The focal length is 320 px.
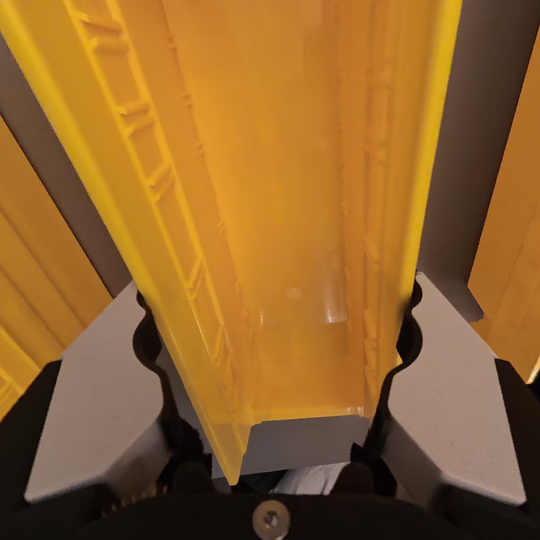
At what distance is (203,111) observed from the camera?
183 millimetres

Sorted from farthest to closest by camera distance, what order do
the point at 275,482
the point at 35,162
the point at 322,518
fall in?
the point at 275,482 → the point at 35,162 → the point at 322,518

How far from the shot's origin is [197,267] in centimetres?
16.2

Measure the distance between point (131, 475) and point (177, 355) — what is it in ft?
0.247

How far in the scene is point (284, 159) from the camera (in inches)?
7.58

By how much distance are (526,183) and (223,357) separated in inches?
8.07

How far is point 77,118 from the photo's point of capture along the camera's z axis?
0.095 meters

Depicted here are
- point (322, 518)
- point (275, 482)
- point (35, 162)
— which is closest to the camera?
point (322, 518)

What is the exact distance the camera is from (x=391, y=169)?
113 mm

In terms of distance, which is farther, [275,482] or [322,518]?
[275,482]

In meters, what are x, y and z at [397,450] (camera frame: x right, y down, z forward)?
(0.027, 0.039, 0.064)

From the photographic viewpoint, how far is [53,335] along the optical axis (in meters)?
0.202

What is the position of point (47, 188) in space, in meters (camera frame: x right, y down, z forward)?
(-0.154, -0.054, 0.235)

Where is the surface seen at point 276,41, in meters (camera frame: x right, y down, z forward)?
(0.004, -0.109, 0.165)

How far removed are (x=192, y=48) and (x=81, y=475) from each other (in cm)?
18.3

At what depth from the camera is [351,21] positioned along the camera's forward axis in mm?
137

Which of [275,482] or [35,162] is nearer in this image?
[35,162]

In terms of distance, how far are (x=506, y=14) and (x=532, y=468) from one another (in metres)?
0.228

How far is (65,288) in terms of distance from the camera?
0.223 m

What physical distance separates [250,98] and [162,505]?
0.594ft

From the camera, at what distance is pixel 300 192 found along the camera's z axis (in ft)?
0.660

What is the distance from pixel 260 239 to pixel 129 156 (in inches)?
4.40
